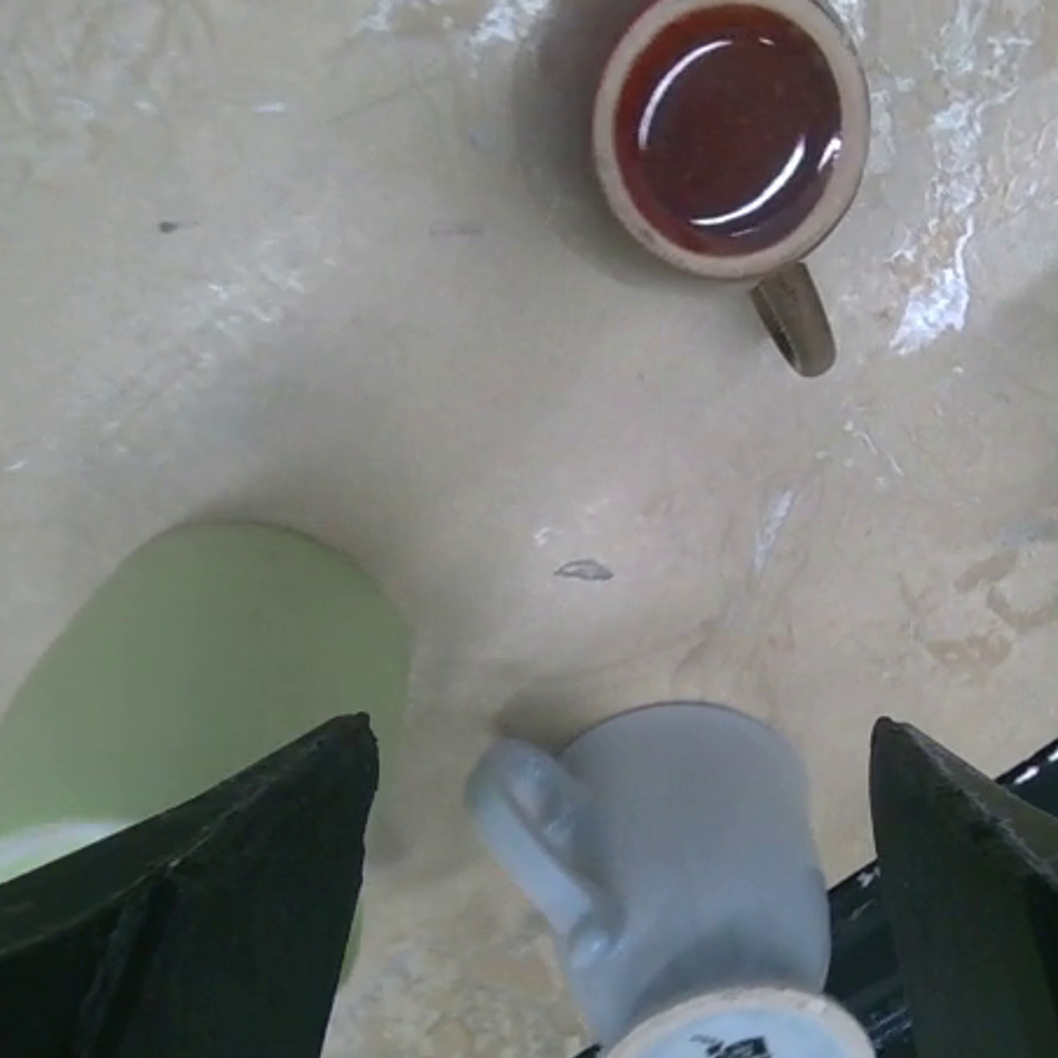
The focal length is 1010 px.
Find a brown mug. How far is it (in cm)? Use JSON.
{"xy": [731, 83], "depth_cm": 14.3}
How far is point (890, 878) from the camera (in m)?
0.132
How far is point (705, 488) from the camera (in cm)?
26.3
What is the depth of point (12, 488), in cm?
23.9
